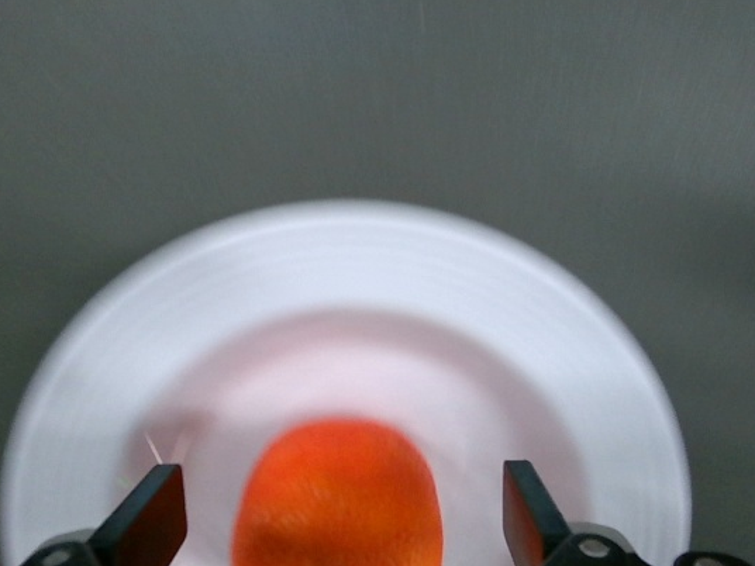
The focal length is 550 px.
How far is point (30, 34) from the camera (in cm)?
17.6
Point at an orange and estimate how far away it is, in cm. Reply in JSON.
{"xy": [337, 538], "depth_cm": 14.5}
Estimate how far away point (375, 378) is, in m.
0.186
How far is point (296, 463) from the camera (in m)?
0.160
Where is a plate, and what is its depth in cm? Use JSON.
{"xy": [409, 317], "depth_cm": 17.6}
